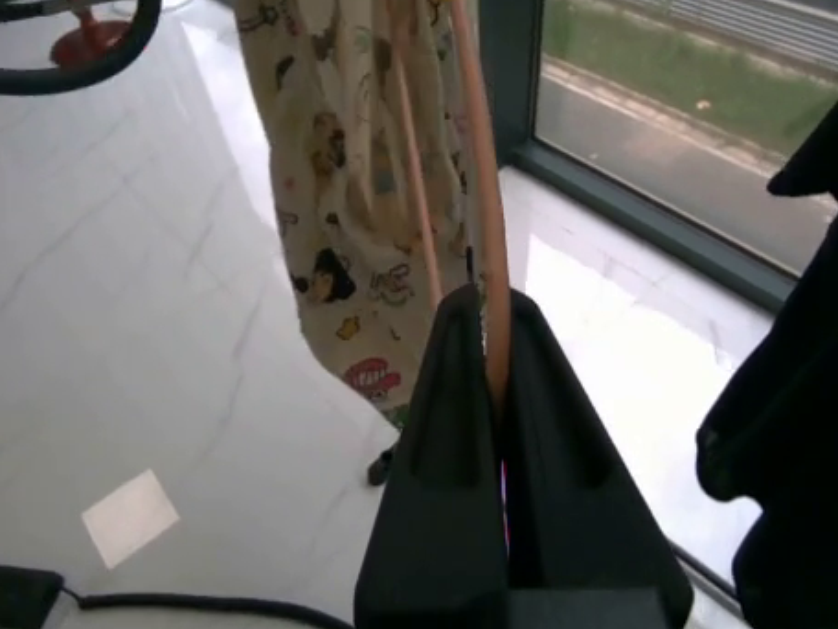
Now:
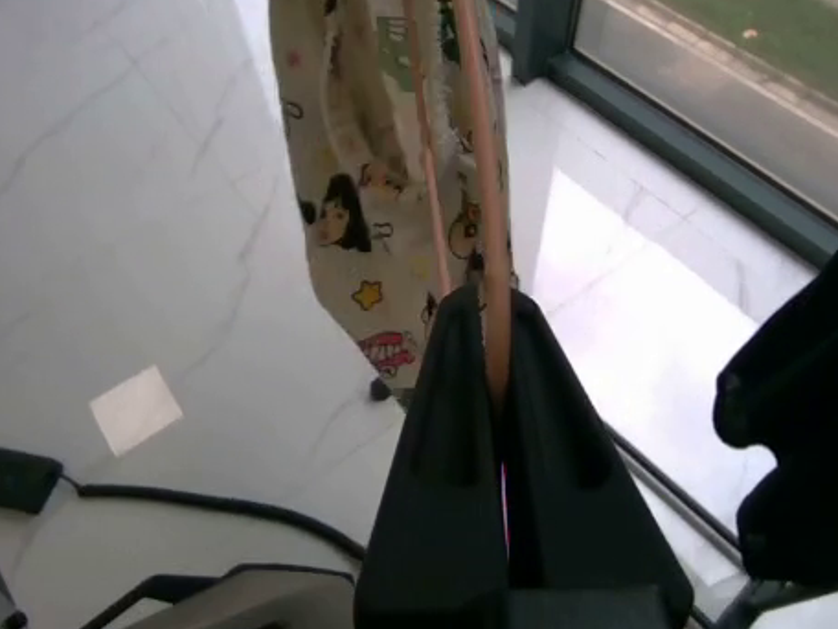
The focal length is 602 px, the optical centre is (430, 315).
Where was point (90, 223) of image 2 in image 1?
[88, 332]
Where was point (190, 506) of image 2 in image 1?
[194, 610]
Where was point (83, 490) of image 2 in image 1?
[84, 601]
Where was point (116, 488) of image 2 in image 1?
[118, 597]
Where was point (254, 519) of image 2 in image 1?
[260, 618]
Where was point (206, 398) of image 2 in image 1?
[207, 496]
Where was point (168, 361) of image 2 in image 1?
[162, 465]
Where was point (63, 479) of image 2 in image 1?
[64, 591]
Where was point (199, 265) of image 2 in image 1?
[195, 365]
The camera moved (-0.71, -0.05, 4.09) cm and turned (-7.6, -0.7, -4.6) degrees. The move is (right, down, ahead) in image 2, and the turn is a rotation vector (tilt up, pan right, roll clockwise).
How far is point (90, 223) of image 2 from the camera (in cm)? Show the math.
Same point in image 1: (88, 332)
Lens distortion: small
With the camera's turn undone = (88, 332) rotated by (7.6, 0.7, 4.6) degrees = (98, 225)
Parallax in x = 98 - 90 = 8 px, too small to triangulate
Estimated depth ~ 131.6 cm
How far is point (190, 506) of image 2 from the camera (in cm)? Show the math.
Same point in image 1: (194, 610)
Lens distortion: small
With the camera's turn undone = (194, 610) rotated by (7.6, 0.7, 4.6) degrees = (196, 497)
Parallax in y = 497 - 506 = -9 px, too small to triangulate
Estimated depth ~ 98.9 cm
